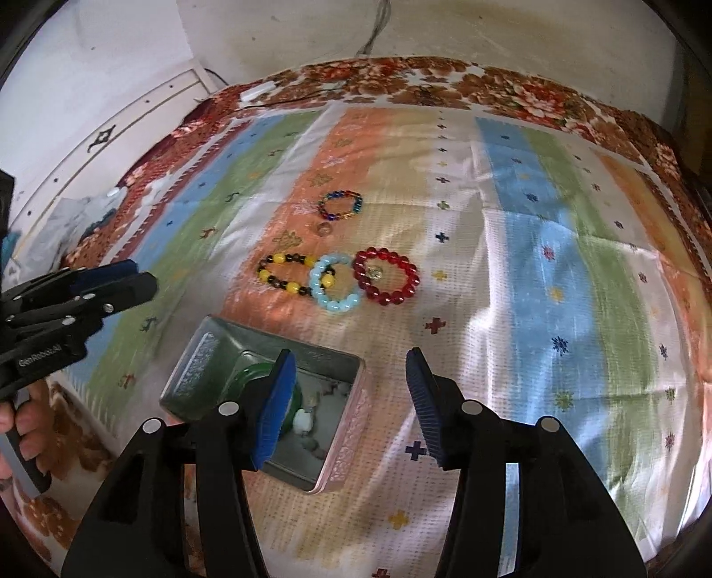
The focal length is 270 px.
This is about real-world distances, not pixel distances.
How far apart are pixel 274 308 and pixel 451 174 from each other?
12.73 inches

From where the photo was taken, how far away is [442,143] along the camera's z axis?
0.443 metres

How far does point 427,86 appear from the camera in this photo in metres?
0.633

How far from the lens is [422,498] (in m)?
0.153

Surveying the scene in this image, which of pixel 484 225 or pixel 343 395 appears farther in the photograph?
pixel 484 225

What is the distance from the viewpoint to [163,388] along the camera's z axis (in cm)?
23.2

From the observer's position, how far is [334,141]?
1.613ft

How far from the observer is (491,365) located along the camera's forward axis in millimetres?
215

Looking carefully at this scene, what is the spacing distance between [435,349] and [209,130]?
0.918 meters

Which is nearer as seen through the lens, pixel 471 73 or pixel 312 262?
pixel 312 262

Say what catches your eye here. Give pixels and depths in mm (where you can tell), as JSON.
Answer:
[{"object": "green bangle", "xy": [249, 374]}, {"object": "small ring", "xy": [324, 229]}, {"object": "striped cloth", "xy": [534, 267], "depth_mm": 265}, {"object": "red bead bracelet", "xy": [386, 276]}, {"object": "open metal tin", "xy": [343, 449], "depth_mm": 144}]

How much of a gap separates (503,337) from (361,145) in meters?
0.421

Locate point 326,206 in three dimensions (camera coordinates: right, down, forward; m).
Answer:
(-0.040, -0.120, 0.373)

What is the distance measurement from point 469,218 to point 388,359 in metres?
0.208

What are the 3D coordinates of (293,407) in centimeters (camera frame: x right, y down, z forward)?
(-5.2, 9.8, 21.2)

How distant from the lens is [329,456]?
131mm

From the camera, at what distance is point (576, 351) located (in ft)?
0.675

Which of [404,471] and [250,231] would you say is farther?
[250,231]
